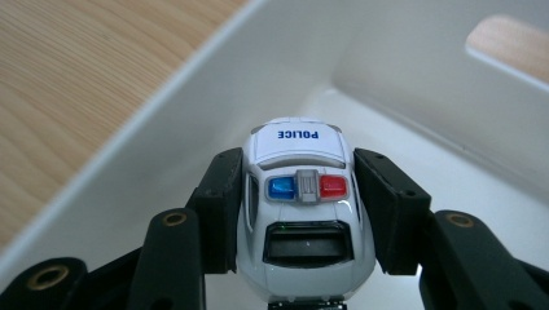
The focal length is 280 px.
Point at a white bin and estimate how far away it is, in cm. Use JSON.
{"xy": [364, 65], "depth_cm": 16.1}
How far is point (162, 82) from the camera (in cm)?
18.6
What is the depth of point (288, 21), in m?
0.104
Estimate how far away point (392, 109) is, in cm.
17.2
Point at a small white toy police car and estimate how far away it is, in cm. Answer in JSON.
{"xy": [306, 256], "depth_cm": 7.6}
